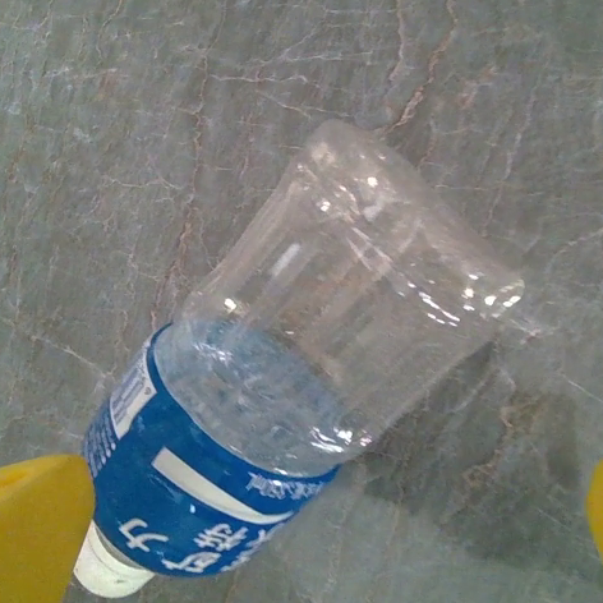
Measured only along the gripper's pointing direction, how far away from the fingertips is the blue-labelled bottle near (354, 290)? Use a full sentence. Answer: Counting only the direction the gripper points, the blue-labelled bottle near (354, 290) is ahead of the jaw tips by 9 centimetres.
